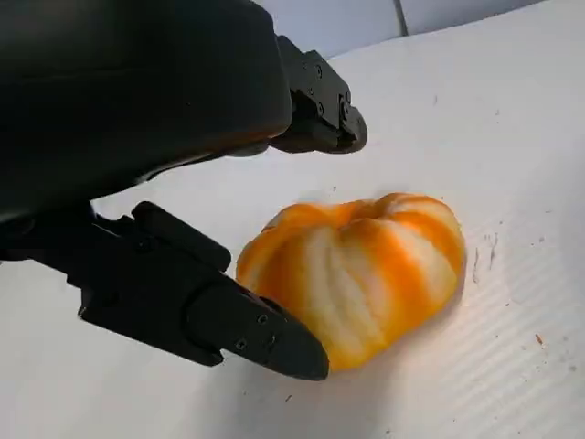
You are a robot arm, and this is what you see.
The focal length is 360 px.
between the point at (357,58) and the point at (466,104) which is further from camera
Use a full sentence. Answer: Ranking the point at (357,58) and the point at (466,104) by depth, the farther comes out as the point at (357,58).
What's the z-distance of the bun seen at (358,275) from the camera? (Unit: cm) Use a full sentence. Answer: By my estimate, the bun seen at (358,275) is 14.2 centimeters from the camera.
which one closer to camera, the point at (345,179) or the point at (516,286)? Use a full sentence. Answer: Of the point at (345,179) and the point at (516,286), the one in front from the camera's view is the point at (516,286).
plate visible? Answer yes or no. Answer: no
